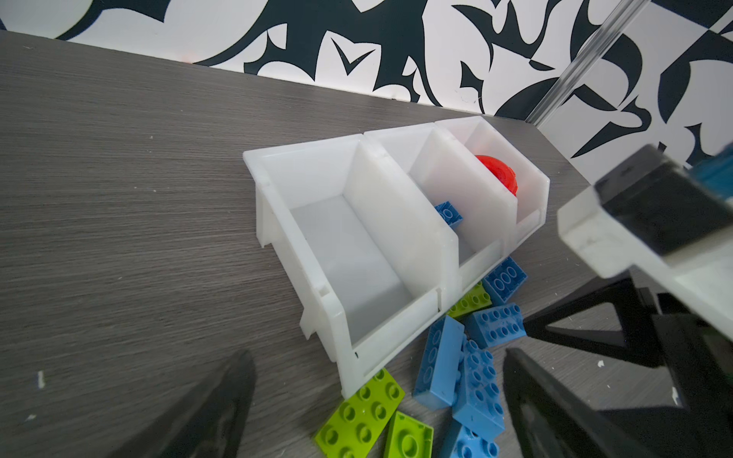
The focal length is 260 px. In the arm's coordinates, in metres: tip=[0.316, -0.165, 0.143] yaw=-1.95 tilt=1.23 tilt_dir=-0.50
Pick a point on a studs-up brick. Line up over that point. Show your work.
Studs-up brick: at (347, 436)
Going straight down, the gripper lands at: (315, 417)
Gap right in the picture ≈ 0.020 m
Gap up in the picture ≈ -0.012 m
Picture right, in the arm's axes = (cos(yaw), sin(yaw)) = (cos(-1.95), sin(-1.95)) = (-0.370, -0.929)
Picture up, in the arm's axes = (-sin(yaw), cos(yaw)) = (0.929, -0.370)
Move = gap right * picture right + gap up * picture up = 0.020 * (-0.370, -0.929) + (-0.012) * (0.929, -0.370) = (-0.019, -0.014) m
Goal = tip + move = (0.316, -0.165) + (-0.019, -0.014) = (0.297, -0.179) m
Distance to move = sqrt((-0.019)^2 + (-0.014)^2) = 0.024 m
Lined up to begin with (within 0.02 m)? 0.024 >= 0.02, so no
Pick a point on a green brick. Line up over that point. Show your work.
Green brick: at (410, 434)
Going straight down, the gripper lands at: (315, 417)
Gap right in the picture ≈ 0.069 m
Gap up in the picture ≈ -0.009 m
Picture right, in the arm's axes = (cos(yaw), sin(yaw)) = (cos(-1.95), sin(-1.95)) = (-0.370, -0.929)
Picture up, in the arm's axes = (-sin(yaw), cos(yaw)) = (0.929, -0.370)
Move = gap right * picture right + gap up * picture up = 0.069 * (-0.370, -0.929) + (-0.009) * (0.929, -0.370) = (-0.034, -0.061) m
Goal = tip + move = (0.316, -0.165) + (-0.034, -0.061) = (0.282, -0.226) m
Distance to move = sqrt((-0.034)^2 + (-0.061)^2) = 0.070 m
Lined up to begin with (within 0.02 m)? 0.070 >= 0.02, so no
